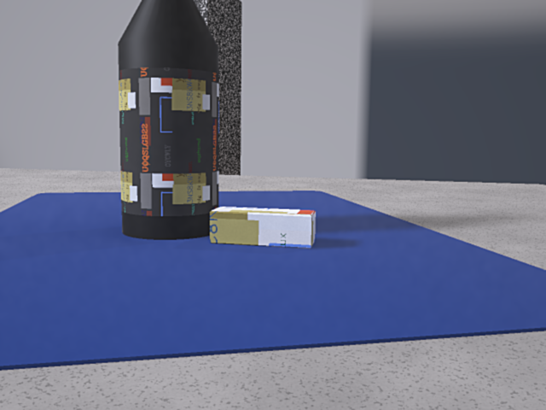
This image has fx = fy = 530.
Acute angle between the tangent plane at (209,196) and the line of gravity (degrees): 0
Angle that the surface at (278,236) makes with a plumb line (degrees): 0
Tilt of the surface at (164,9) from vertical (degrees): 29
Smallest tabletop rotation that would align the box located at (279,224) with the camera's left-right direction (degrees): 11
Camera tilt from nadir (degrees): 83
